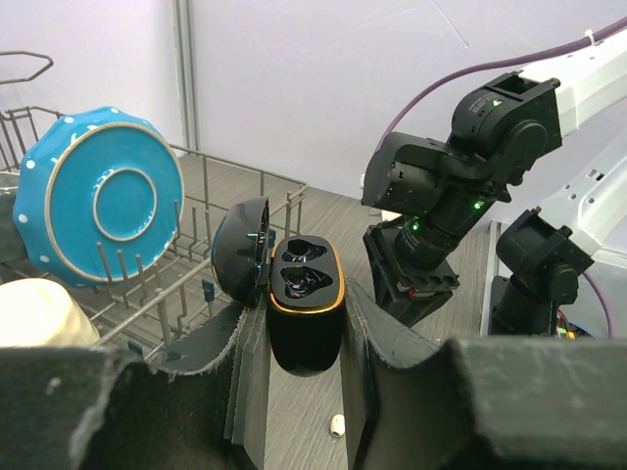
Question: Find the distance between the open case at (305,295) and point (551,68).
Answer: approx 0.330 m

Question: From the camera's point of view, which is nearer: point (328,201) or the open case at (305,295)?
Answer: The open case at (305,295) is closest.

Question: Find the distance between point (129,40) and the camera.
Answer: 0.735 m from the camera.

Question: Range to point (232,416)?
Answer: 0.066 m from the camera.

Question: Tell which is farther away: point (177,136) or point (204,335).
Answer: Point (177,136) is deeper.

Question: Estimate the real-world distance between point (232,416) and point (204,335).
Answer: Just about 0.025 m.

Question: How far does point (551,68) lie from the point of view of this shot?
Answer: It's 0.321 m away.

